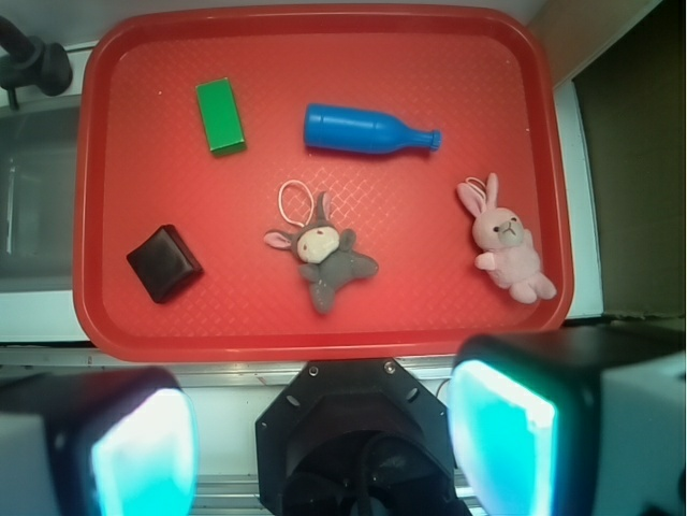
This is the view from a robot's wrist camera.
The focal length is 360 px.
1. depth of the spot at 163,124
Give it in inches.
12.0 in
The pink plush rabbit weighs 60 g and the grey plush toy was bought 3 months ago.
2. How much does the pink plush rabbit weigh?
60 g
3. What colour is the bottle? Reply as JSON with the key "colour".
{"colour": "blue"}
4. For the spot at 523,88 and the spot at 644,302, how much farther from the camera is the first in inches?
1.8 in
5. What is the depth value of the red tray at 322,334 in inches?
11.6 in
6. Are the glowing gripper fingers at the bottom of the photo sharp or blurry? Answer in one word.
Blurry
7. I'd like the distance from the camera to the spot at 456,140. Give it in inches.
12.3 in
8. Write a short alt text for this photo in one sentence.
Two plush toys and a few small objects lie spread out on a tray beneath a robot gripper.
